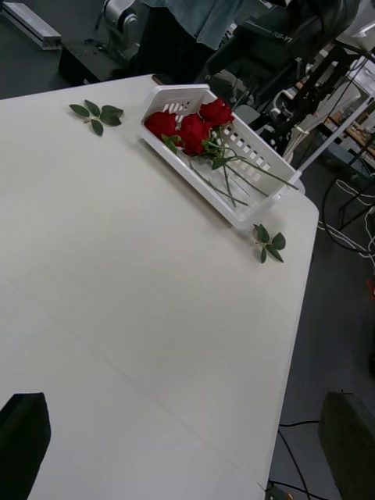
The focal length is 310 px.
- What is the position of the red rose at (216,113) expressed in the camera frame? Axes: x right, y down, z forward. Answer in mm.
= 78, -343, 766
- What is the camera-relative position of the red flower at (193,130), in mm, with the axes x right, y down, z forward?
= 19, -300, 768
